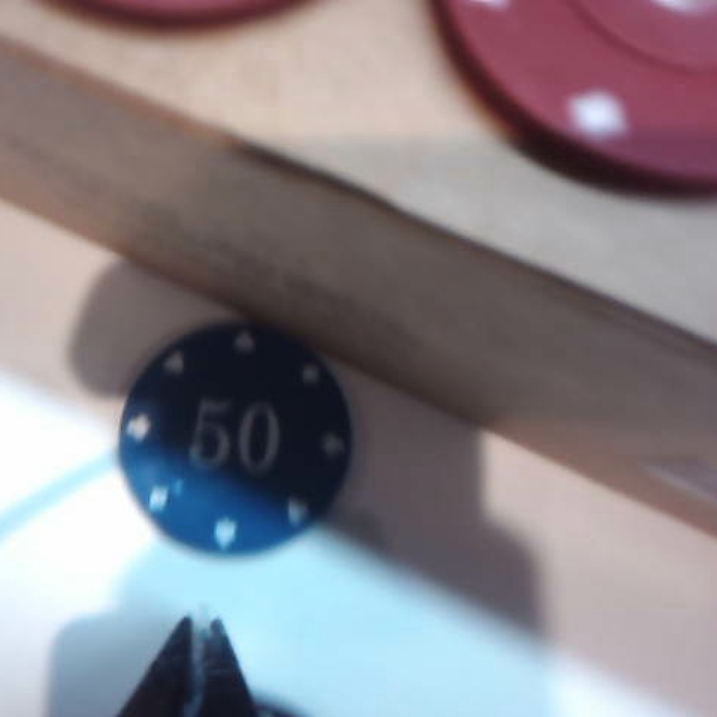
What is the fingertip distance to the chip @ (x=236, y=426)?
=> 3.2cm.
